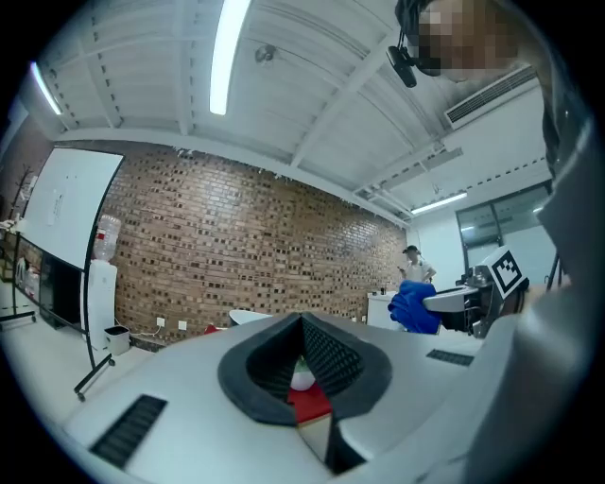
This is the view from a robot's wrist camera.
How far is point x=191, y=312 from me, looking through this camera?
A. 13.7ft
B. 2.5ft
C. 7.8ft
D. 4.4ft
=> D. 4.4ft
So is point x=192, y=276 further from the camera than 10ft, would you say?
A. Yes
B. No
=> B. No
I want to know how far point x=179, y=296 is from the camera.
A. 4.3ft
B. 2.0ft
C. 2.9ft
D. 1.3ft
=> A. 4.3ft
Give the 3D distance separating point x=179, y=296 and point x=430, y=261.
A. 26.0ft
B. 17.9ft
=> B. 17.9ft
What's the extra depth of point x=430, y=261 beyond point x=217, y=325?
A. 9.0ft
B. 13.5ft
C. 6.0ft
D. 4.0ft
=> C. 6.0ft
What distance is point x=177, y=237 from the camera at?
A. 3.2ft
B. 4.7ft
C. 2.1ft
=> B. 4.7ft
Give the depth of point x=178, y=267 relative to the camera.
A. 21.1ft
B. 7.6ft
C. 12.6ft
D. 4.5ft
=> D. 4.5ft
